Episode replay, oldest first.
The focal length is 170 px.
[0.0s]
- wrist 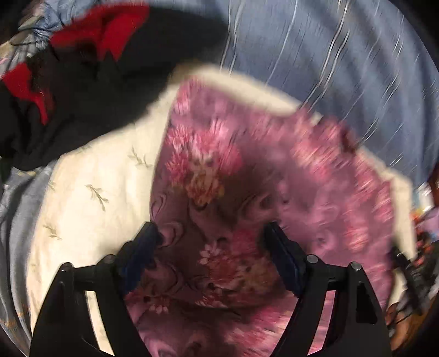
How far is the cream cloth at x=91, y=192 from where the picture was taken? 11.8 cm
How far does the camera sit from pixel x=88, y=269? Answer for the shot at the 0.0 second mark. 6.1 cm
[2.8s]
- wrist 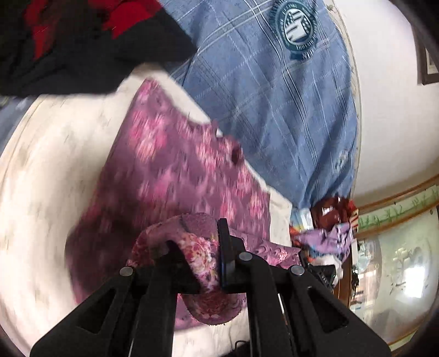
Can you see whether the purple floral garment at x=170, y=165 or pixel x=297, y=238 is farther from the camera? pixel x=297, y=238
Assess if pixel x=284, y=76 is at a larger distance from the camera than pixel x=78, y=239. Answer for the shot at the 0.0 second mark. yes
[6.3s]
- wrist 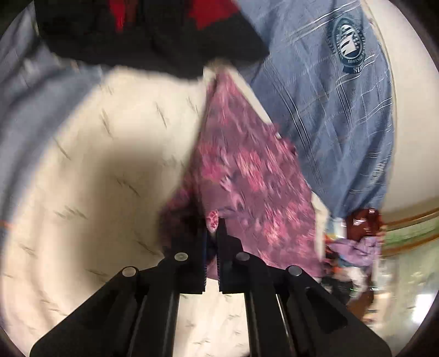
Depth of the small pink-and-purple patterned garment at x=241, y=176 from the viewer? 21.0 cm
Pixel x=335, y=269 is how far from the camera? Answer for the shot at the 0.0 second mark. 6.4 cm
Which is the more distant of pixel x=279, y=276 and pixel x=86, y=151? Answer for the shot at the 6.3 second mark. pixel x=86, y=151
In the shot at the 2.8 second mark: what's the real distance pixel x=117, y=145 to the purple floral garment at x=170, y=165 8.0 cm
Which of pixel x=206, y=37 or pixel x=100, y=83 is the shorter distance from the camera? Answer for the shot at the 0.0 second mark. pixel x=100, y=83
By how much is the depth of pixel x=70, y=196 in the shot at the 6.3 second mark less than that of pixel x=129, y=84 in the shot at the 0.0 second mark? 3.9 cm
